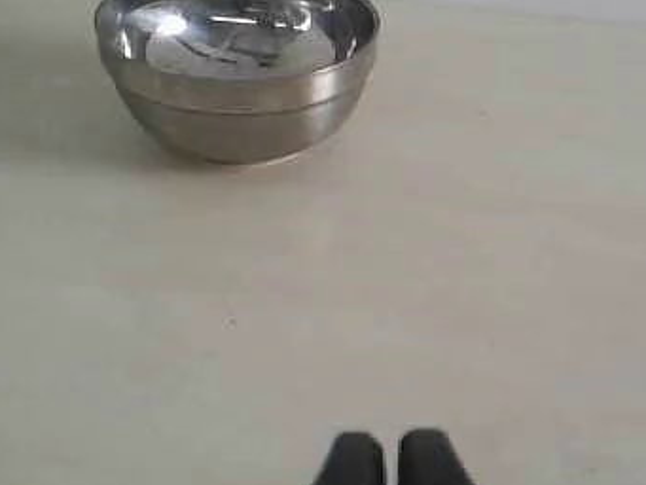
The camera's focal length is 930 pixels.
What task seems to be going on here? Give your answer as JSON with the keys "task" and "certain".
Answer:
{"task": "possibly moving the gripper toward the bowl; nothing is visibly being held", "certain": false}
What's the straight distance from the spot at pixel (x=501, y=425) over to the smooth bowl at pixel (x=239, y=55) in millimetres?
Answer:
272 mm.
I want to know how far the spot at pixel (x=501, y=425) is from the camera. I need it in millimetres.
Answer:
335 mm.
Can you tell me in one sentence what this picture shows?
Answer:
A shiny metal bowl sits on a pale, plain surface, with the two dark tips of a gripper visible at the bottom edge.
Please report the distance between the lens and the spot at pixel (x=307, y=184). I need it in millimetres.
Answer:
464 mm.
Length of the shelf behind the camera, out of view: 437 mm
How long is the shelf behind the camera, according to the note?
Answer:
437 mm
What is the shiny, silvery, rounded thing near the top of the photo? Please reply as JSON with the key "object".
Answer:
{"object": "metal bowl"}
